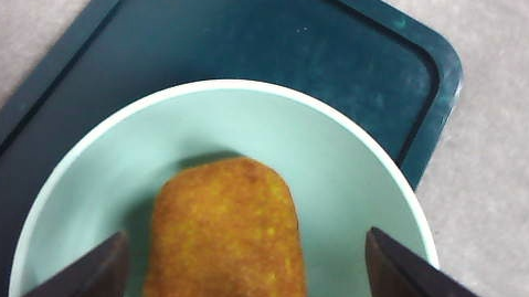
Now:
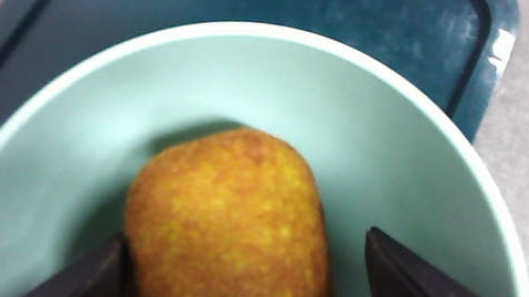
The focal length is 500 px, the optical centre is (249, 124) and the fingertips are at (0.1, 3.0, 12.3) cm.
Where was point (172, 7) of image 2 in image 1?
[187, 60]
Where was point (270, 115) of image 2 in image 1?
[260, 148]
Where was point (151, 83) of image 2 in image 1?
[172, 122]
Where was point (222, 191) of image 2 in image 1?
[226, 200]
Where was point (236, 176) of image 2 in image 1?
[237, 190]
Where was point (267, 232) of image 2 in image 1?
[258, 231]
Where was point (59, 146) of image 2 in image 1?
[105, 166]
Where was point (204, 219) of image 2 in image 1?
[214, 219]
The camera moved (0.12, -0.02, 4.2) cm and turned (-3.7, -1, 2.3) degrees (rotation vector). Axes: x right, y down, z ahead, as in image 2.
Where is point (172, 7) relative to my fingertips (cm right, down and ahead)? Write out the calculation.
In image 1: (187, 60)
Lens distortion: small
Without the rotation = (187, 60) rotated by (3.7, 1, -2.3) degrees = (192, 29)
Shift in y = 29 - 7 = 22 px
Pixels from centre = 29 - 124 = -95 px
Depth = (focal length * move down - pixels from centre * move ahead) / shift = (500 * (-0.02) - (-95) * 4.2) / 22 = (-10 - (-399)) / 22 = 389 / 22 = 17.7 cm
Right of the camera = (x - centre x) * depth / focal length = (172 - 249) * 17.7 / 500 = -2.7 cm
Down from the camera = (y - centre y) * depth / focal length = (7 - 124) * 17.7 / 500 = -4.1 cm
From the fingertips = (right, down, depth) - fingertips = (-2.7, -4.1, 17.7) - (0.1, 3.0, 12.3) = (-2.8, -7.1, 5.4) cm
Between the fingers? no
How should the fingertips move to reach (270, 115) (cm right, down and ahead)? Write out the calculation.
In image 1: (260, 148)
Lens distortion: small
Without the rotation = (260, 148) rotated by (3.7, 1, -2.3) degrees = (269, 115)
Shift in x = 269 - 270 = -1 px, too small to triangulate
Depth by eye ≈ 14.6 cm
Right of the camera = (x - centre x) * depth / focal length = (270 - 249) * 14.6 / 500 = 0.6 cm
Down from the camera = (y - centre y) * depth / focal length = (115 - 124) * 14.6 / 500 = -0.3 cm
From the fingertips = (right, down, depth) - fingertips = (0.6, -0.3, 14.6) - (0.1, 3.0, 12.3) = (0.5, -3.3, 2.3) cm
Between the fingers? no
